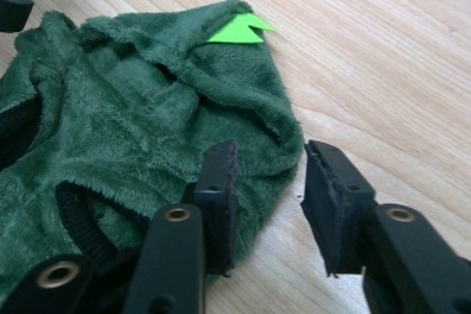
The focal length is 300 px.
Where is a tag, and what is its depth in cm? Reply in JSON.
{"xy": [241, 28], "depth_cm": 16.6}
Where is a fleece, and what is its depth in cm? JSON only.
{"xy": [112, 131], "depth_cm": 12.8}
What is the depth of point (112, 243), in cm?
9.8
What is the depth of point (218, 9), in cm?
16.6
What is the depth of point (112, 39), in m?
0.164
